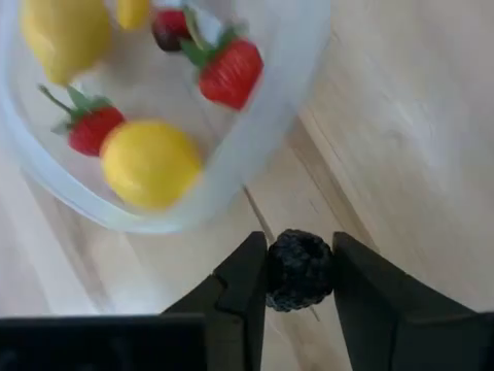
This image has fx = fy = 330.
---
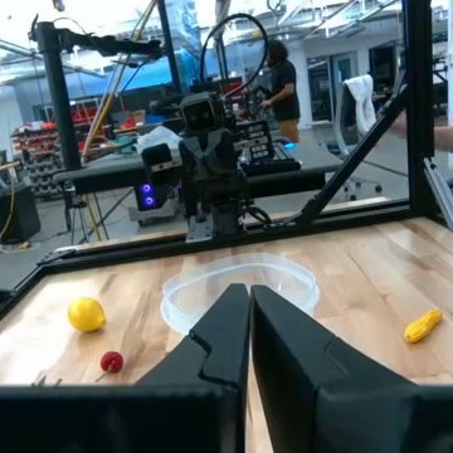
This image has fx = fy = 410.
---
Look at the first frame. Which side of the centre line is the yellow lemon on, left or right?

left

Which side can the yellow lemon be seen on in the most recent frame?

left

